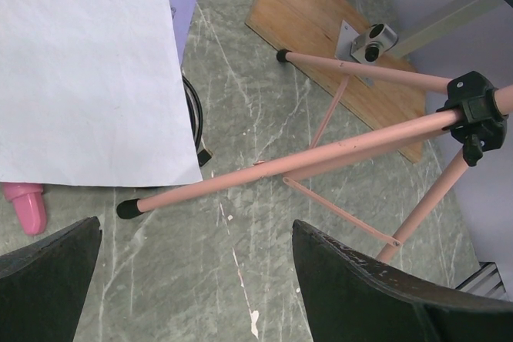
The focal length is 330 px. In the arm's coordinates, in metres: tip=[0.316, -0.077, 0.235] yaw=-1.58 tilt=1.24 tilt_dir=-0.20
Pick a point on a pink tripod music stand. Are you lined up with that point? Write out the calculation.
Pink tripod music stand: pixel (474, 99)
Where the gripper would land, going straight down: (97, 260)
Error right in the picture ≈ 0.201 m
Error up in the picture ≈ 0.103 m
Picture right, in the arm's axes = (cos(yaw), sin(yaw)) = (cos(-1.58), sin(-1.58)) = (-0.009, -1.000)
Picture up, in the arm's axes = (-sin(yaw), cos(yaw)) = (1.000, -0.009)
Move = error right · picture right + error up · picture up = 0.201 · (-0.009, -1.000) + 0.103 · (1.000, -0.009) = (0.101, -0.202) m
Target = tip + move = (0.316, -0.077) + (0.101, -0.202) = (0.417, -0.279) m
Length of the move = √(0.101² + (-0.202)²) = 0.226 m
Lined up (within 0.02 m)? 0.226 ≥ 0.02, so no
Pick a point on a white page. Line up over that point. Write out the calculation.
White page: pixel (78, 109)
Where the gripper would land, going straight down: (97, 260)
Error right in the picture ≈ -0.041 m
Error up in the picture ≈ 0.137 m
Picture right, in the arm's axes = (cos(yaw), sin(yaw)) = (cos(-1.58), sin(-1.58)) = (-0.009, -1.000)
Picture up, in the arm's axes = (-sin(yaw), cos(yaw)) = (1.000, -0.009)
Move = error right · picture right + error up · picture up = -0.041 · (-0.009, -1.000) + 0.137 · (1.000, -0.009) = (0.137, 0.040) m
Target = tip + move = (0.316, -0.077) + (0.137, 0.040) = (0.453, -0.037) m
Length of the move = √(0.137² + 0.040²) = 0.143 m
Lined up to begin with (within 0.02 m)? 0.143 ≥ 0.02, so no
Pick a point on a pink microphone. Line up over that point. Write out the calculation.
Pink microphone: pixel (24, 196)
Where the gripper would land, going straight down: (97, 260)
Error right in the picture ≈ -0.074 m
Error up in the picture ≈ 0.050 m
Picture right, in the arm's axes = (cos(yaw), sin(yaw)) = (cos(-1.58), sin(-1.58)) = (-0.009, -1.000)
Picture up, in the arm's axes = (-sin(yaw), cos(yaw)) = (1.000, -0.009)
Move = error right · picture right + error up · picture up = -0.074 · (-0.009, -1.000) + 0.050 · (1.000, -0.009) = (0.051, 0.074) m
Target = tip + move = (0.316, -0.077) + (0.051, 0.074) = (0.367, -0.003) m
Length of the move = √(0.051² + 0.074²) = 0.090 m
Lined up to begin with (within 0.02 m)? 0.090 ≥ 0.02, so no
